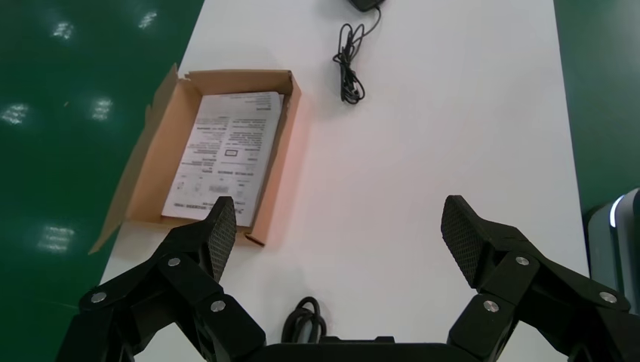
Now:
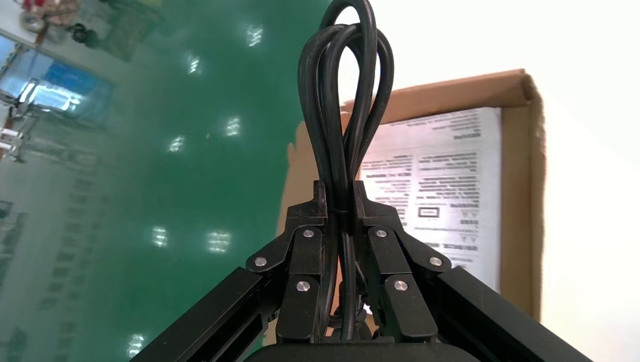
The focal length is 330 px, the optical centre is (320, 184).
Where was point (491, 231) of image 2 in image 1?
[263, 165]
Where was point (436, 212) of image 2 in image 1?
[235, 153]
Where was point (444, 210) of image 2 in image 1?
[240, 152]
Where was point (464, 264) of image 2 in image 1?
[244, 183]
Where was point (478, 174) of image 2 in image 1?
[264, 132]
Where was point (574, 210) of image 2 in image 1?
[306, 155]
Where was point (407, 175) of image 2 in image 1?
[224, 129]
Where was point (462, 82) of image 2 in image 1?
[259, 72]
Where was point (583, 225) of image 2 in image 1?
[307, 163]
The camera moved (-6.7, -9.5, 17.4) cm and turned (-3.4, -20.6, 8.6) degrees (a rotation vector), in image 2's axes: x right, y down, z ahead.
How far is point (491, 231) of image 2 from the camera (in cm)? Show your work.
Match in image 1: (263, 165)
Lens distortion: small
With the camera's turn undone = (263, 165) rotated by (3.4, 20.6, -8.6) degrees = (379, 145)
Disparity in x = 379 - 491 = -112 px
Pixels from centre = 379 - 320 = 59 px
Depth = (focal length × move right - pixels from centre × move ahead) / disparity = (330 × (-6.7) - 59 × 17.4) / (-112) = (-2211 - 1026.6) / (-112) = -3237.6 / (-112) = 28.9 cm
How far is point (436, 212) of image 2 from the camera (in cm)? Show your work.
Match in image 1: (235, 153)
Lens distortion: small
With the camera's turn undone = (235, 153) rotated by (3.4, 20.6, -8.6) degrees = (350, 138)
Disparity in x = 350 - 436 = -86 px
Pixels from centre = 350 - 320 = 30 px
Depth = (focal length × move right - pixels from centre × move ahead) / disparity = (330 × (-6.7) - 30 × 17.4) / (-86) = (-2211 - 522) / (-86) = -2733 / (-86) = 31.8 cm
